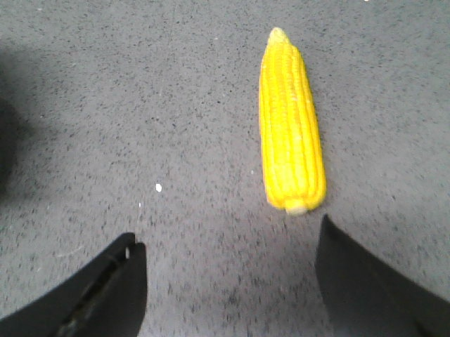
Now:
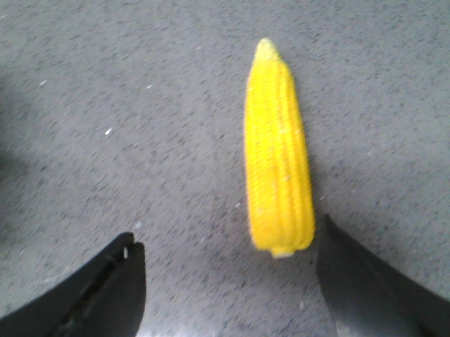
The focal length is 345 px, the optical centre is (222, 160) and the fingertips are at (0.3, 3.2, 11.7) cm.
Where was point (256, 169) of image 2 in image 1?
[271, 132]
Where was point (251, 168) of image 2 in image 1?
[266, 132]
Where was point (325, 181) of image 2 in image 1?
[334, 154]
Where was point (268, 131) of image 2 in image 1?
[282, 99]
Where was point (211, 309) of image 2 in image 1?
[226, 265]
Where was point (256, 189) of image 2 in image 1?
[270, 149]
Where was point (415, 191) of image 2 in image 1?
[420, 165]
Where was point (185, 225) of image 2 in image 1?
[203, 189]
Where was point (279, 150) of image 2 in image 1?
[292, 115]
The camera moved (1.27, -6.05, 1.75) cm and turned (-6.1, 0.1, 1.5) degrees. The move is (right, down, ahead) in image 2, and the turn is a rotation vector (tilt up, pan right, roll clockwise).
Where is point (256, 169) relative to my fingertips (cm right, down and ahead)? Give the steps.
Same point in image 1: (271, 132)
Lens distortion: small
With the camera's turn undone = (271, 132) rotated by (6.1, -0.1, -1.5) degrees = (270, 93)
Disparity in y = 93 - 169 = -76 px
Pixels from centre = 93 - 160 = -67 px
Depth = (focal length · move down - pixels from centre · move ahead) / disparity = (345 · (-6.05) - (-67) · 1.75) / (-76) = (-2087.25 - (-117.25)) / (-76) = -1970 / (-76) = 25.9 cm
Right of the camera = (x - centre x) · depth / focal length = (256 - 222) · 25.9 / 345 = 2.6 cm
Down from the camera = (y - centre y) · depth / focal length = (169 - 160) · 25.9 / 345 = 0.7 cm
Offset = (right, down, depth) - fingertips = (2.6, 0.7, 25.9) - (0.3, 3.2, 11.7) = (2.3, -2.5, 14.2) cm
Is that point where the fingertips would close? no
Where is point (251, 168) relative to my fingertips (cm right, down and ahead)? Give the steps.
Same point in image 1: (266, 132)
Lens distortion: small
With the camera's turn undone = (266, 132) rotated by (6.1, -0.1, -1.5) degrees = (265, 93)
Disparity in y = 93 - 168 = -75 px
Pixels from centre = 93 - 160 = -67 px
Depth = (focal length · move down - pixels from centre · move ahead) / disparity = (345 · (-6.05) - (-67) · 1.75) / (-75) = (-2087.25 - (-117.25)) / (-75) = -1970 / (-75) = 26.3 cm
Right of the camera = (x - centre x) · depth / focal length = (251 - 222) · 26.3 / 345 = 2.2 cm
Down from the camera = (y - centre y) · depth / focal length = (168 - 160) · 26.3 / 345 = 0.6 cm
Offset = (right, down, depth) - fingertips = (2.2, 0.6, 26.3) - (0.3, 3.2, 11.7) = (1.9, -2.6, 14.6) cm
Is that point where the fingertips would close? no
